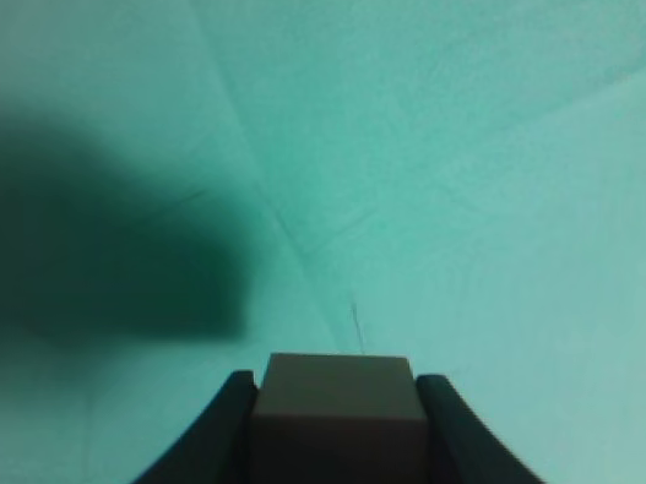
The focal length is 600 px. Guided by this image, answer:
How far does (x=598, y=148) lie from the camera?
0.594 ft

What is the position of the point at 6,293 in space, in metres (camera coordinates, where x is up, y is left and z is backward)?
(-0.015, 0.091, -0.178)

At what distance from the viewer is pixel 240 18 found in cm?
17.4

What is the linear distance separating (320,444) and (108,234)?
106 millimetres

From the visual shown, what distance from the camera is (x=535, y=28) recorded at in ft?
0.581

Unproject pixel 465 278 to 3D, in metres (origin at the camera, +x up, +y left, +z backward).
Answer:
(-0.011, -0.044, -0.183)

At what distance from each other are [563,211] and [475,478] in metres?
0.122

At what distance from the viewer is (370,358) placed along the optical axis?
0.420ft

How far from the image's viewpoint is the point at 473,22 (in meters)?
0.176

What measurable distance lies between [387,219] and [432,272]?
2.1 cm

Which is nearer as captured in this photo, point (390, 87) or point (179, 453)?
point (179, 453)

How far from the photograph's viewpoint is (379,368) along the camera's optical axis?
0.122 m

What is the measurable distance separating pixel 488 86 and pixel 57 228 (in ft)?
0.436

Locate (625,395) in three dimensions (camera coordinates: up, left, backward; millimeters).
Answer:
(-48, -95, -189)

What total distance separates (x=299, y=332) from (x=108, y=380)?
0.058 metres

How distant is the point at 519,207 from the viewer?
182 mm

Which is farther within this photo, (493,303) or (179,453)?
(493,303)

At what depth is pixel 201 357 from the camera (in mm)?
182

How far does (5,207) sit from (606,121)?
0.585 feet

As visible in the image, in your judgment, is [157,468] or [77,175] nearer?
[157,468]

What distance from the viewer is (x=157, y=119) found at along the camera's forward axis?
0.576 feet
